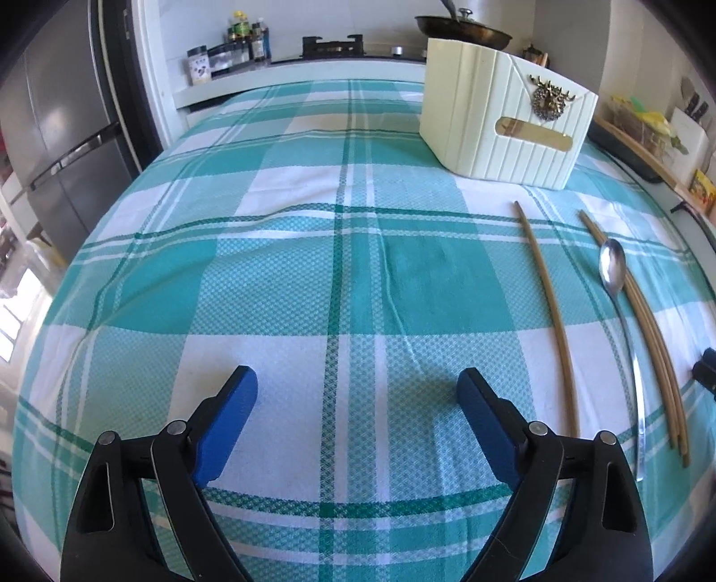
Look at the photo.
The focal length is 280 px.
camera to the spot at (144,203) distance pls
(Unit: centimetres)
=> 20.9 centimetres.
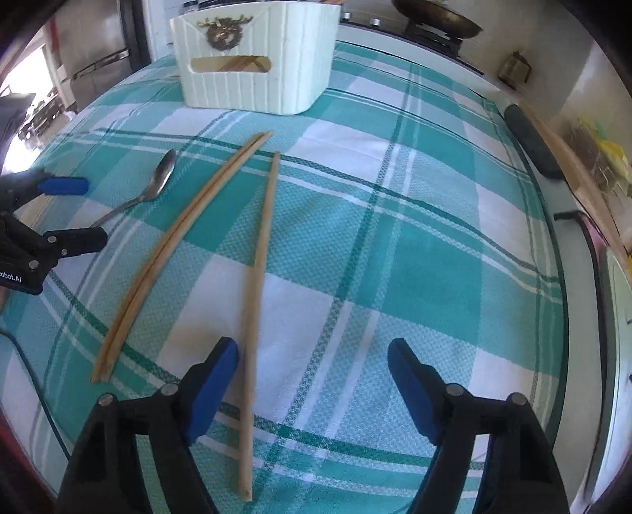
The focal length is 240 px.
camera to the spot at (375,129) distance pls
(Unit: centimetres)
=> 21.1 centimetres.
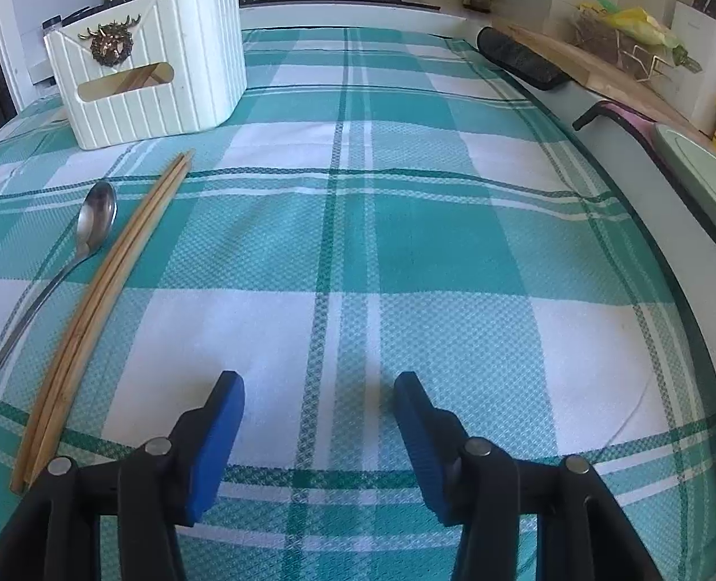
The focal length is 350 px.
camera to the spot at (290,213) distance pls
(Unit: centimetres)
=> 18.3 centimetres.
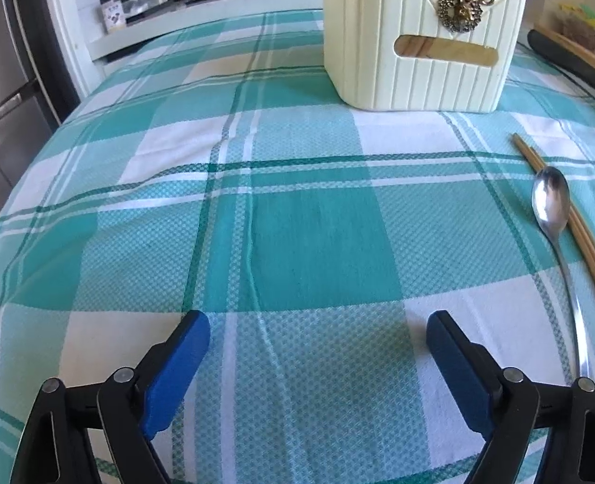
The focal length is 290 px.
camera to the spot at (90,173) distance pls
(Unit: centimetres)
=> 19.6 centimetres.
